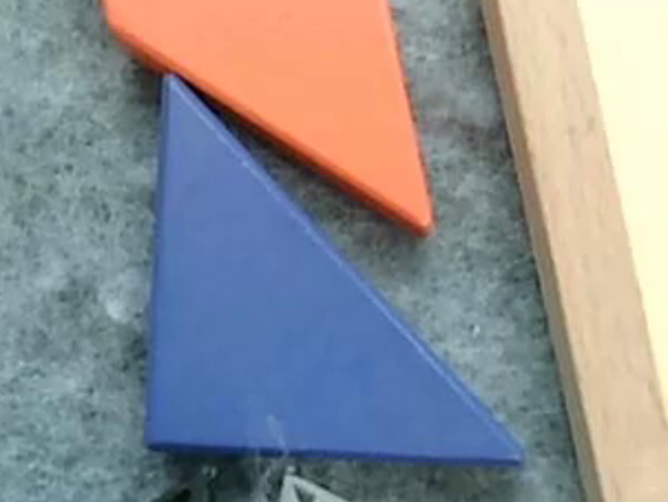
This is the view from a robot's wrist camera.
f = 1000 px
Along the camera's viewing axis, the spot at (562, 67) is 13 cm out.
Along the camera's viewing axis, the spot at (71, 129) is 14 cm out.
Seen from the camera, the spot at (443, 100) lies at a depth of 14 cm.
The spot at (476, 233) has a depth from the camera of 13 cm.
From the spot at (562, 67) to the spot at (71, 129) it is 6 cm.
The camera is separated from the spot at (485, 63) by 14 cm.
The distance between the camera and the spot at (213, 494) comes out to 13 cm.
